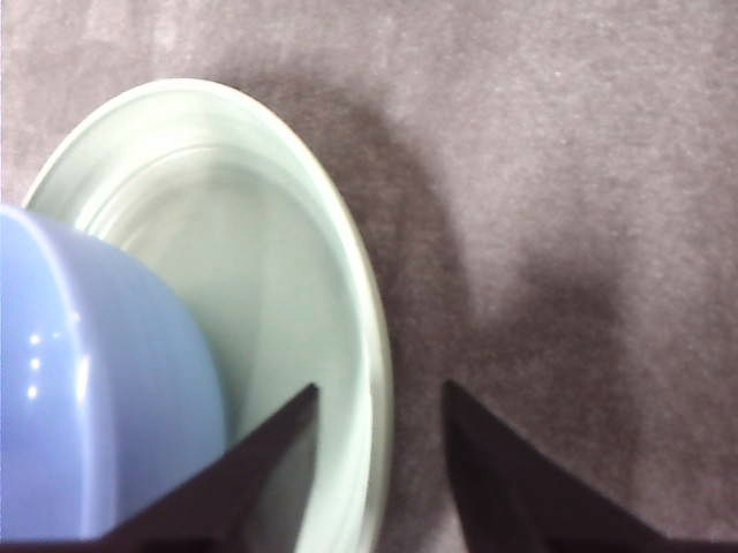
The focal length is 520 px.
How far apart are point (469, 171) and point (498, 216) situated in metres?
0.015

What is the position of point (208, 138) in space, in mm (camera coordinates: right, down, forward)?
(-56, -45, 171)

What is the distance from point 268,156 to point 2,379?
124 millimetres

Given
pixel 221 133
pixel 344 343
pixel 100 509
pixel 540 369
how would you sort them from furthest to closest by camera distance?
pixel 221 133 → pixel 344 343 → pixel 540 369 → pixel 100 509

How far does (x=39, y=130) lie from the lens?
0.873 ft

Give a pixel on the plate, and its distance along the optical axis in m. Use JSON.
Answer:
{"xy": [266, 265], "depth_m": 0.158}

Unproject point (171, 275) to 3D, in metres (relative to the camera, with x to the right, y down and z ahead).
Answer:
(-0.074, 0.000, 0.187)

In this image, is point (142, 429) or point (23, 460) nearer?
point (142, 429)

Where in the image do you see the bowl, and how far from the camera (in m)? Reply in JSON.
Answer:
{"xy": [93, 393], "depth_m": 0.101}

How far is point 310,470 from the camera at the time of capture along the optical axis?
0.112 meters

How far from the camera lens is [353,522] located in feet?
0.442

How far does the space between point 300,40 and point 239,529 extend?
0.496 ft

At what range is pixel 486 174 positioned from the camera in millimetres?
133

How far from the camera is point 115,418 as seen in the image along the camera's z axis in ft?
0.335

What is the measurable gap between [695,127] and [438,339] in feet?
0.243

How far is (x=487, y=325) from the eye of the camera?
12.8cm

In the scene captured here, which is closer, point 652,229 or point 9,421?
point 652,229

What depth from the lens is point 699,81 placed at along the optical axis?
0.110 metres

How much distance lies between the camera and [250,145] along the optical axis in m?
0.157
